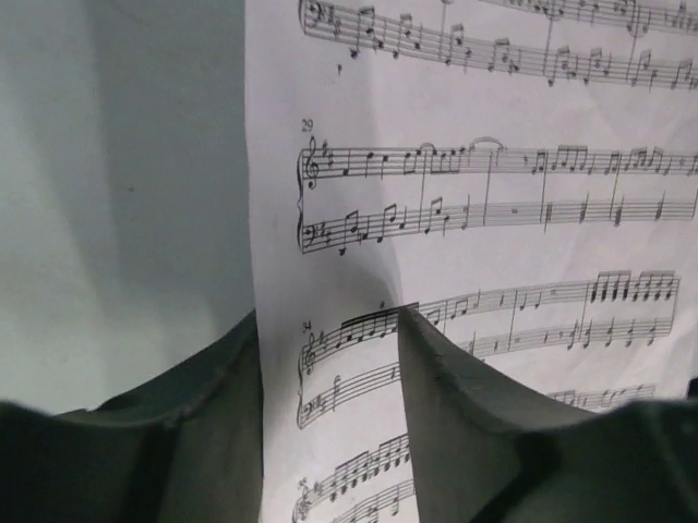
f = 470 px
- What distance separates the surface at 286,381 from the camera? Reply in plain English.
- It's roughly 13.8 cm from the lens.
- What's the range from the camera to the surface at 312,498? Reply in plain English.
- The camera is 15.9 cm from the surface at 312,498.
- What is the true 3D distance from the surface at 312,498 to the surface at 264,403? Reply in plain English.
- That's roughly 5.2 cm.
- depth of the surface at 602,357
Reply in plain English.
- 20.9 cm, roughly.
- Distance from camera: which is greater, the surface at 264,403 or the surface at 544,315? Reply in plain English.
- My answer is the surface at 544,315.
- Measure the surface at 286,381 to the surface at 544,315, straight line. Reply in plain English.
- Close to 11.3 cm.
